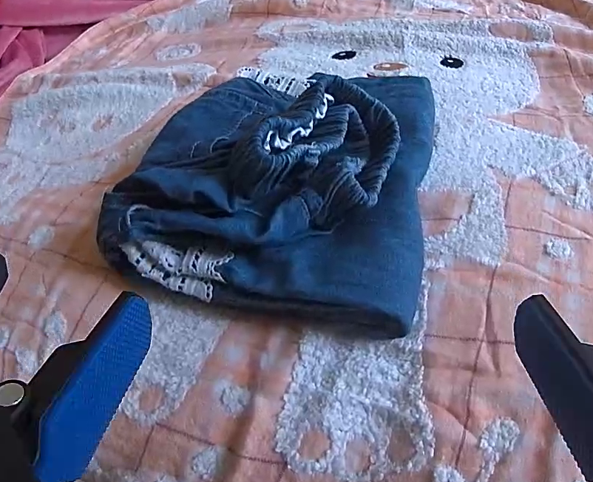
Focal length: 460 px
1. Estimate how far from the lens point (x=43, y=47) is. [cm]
60 cm.
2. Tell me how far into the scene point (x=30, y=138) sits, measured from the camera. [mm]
440 mm.
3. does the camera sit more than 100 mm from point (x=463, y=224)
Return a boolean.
True
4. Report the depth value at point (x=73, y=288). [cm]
27 cm.
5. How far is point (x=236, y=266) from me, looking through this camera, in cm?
24 cm.
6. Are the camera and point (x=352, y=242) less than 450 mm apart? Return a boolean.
True
